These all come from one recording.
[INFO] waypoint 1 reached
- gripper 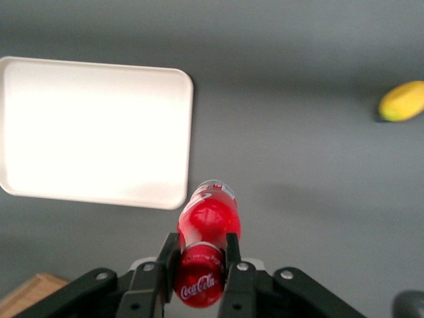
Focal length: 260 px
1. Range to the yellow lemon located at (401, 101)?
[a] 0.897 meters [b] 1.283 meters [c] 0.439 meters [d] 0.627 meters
c
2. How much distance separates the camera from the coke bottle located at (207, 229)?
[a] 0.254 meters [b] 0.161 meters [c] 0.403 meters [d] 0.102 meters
b
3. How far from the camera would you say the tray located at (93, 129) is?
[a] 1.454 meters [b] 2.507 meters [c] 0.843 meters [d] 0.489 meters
d
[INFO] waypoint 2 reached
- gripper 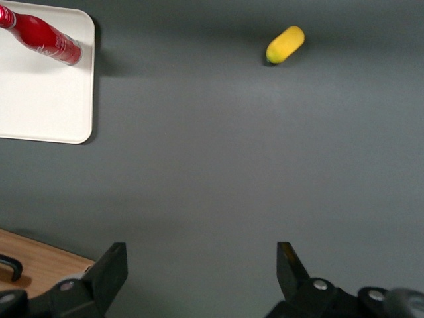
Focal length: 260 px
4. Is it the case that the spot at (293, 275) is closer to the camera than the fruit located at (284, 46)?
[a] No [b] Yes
b
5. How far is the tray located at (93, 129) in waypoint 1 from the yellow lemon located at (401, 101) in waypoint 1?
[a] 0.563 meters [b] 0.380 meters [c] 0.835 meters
a
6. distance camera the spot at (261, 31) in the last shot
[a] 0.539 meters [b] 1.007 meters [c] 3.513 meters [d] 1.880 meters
a
